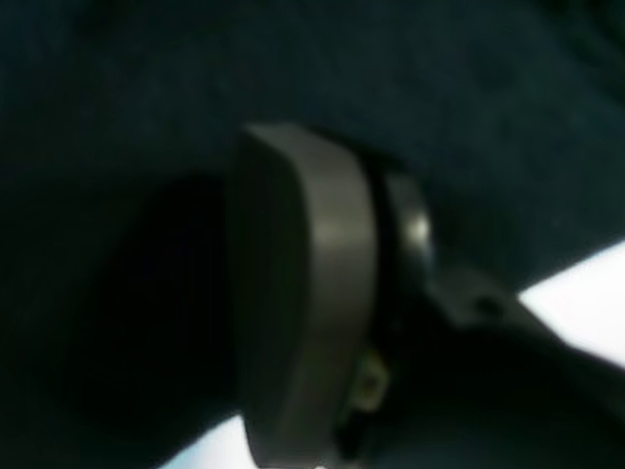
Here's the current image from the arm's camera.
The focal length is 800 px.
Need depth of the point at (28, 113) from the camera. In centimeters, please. 10.6 cm
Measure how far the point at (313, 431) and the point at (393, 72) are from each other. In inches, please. 2.6 in
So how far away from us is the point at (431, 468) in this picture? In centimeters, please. 8.5 cm
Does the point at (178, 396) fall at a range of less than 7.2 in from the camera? yes
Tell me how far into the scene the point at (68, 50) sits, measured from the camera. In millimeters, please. 109 mm
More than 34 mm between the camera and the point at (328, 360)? yes
